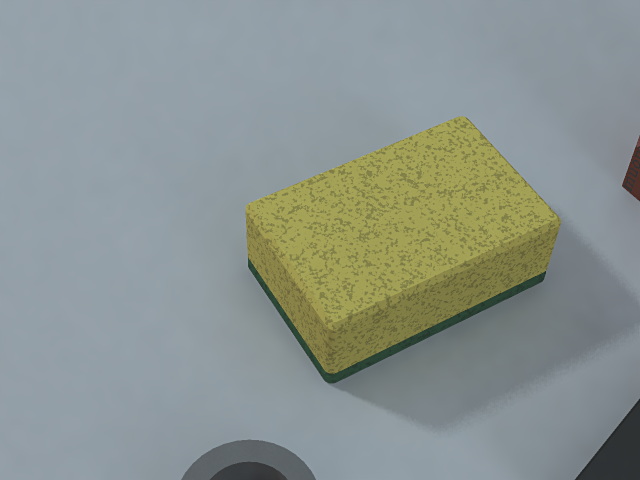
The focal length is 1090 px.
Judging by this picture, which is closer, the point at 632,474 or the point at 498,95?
the point at 632,474

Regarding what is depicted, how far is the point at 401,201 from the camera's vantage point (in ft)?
1.358

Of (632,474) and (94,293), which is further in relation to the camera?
(94,293)

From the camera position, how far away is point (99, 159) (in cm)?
47.6

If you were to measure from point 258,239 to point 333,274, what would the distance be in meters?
0.037

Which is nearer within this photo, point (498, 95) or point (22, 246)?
point (22, 246)

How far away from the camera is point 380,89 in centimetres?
50.8

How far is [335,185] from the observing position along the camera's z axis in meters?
0.418

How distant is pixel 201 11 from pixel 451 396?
0.243 meters

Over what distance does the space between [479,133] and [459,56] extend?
0.319 feet

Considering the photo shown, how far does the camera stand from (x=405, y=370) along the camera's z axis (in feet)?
1.351

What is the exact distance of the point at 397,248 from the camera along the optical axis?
1.311 ft

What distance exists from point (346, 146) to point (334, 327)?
12.8cm

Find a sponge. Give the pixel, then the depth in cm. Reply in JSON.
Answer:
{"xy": [398, 245], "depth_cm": 40.1}

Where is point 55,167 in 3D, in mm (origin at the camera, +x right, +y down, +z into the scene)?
(-114, -31, 473)

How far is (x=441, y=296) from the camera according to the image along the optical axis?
0.402 meters

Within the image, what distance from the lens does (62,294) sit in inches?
16.94

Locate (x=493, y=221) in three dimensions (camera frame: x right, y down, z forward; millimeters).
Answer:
(65, -7, 409)
